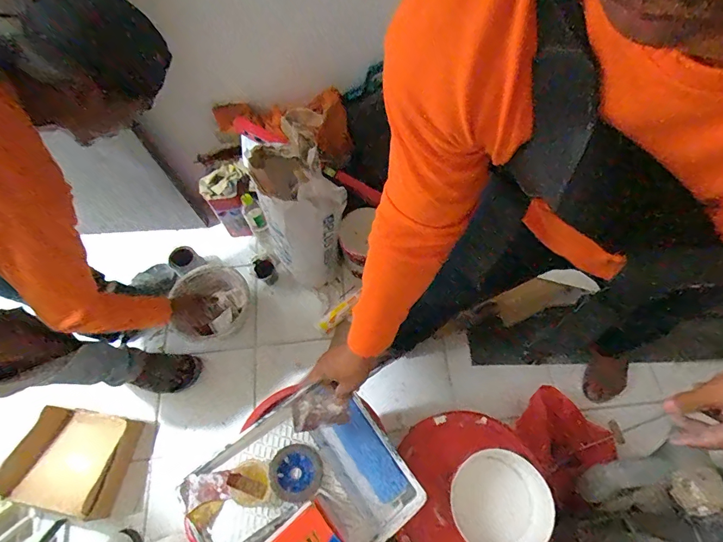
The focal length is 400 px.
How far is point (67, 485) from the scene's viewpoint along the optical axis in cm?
108.8

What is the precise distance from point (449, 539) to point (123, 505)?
87.2 centimetres

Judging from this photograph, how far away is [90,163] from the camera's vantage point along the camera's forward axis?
3.283 ft

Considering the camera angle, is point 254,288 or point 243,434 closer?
point 243,434

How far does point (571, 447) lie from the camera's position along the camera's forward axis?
1.065 metres

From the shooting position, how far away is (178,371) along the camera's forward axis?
1.187m

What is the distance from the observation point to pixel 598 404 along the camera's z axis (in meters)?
1.110

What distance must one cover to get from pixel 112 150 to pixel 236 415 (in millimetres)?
804

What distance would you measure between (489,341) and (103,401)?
3.641 ft

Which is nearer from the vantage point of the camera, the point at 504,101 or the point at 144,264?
the point at 504,101

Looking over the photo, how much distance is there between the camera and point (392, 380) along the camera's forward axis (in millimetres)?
1194

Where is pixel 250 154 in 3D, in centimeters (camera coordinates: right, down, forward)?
(-27.6, -28.9, 99.1)

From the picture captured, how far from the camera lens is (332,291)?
4.332 ft

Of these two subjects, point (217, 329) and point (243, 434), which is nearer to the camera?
point (243, 434)

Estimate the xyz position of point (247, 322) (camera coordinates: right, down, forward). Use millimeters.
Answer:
(-351, 159, 1227)

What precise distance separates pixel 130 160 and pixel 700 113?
1200 mm

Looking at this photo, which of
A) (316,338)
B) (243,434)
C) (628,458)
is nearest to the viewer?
(243,434)

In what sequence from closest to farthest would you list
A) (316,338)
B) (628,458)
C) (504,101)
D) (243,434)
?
(504,101) < (243,434) < (628,458) < (316,338)

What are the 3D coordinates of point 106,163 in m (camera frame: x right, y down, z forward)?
(-0.659, -0.279, 1.033)

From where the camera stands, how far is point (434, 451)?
2.588ft

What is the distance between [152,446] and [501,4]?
4.282 feet

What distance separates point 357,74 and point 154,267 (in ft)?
2.888

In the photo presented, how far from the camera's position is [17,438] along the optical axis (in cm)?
106.7
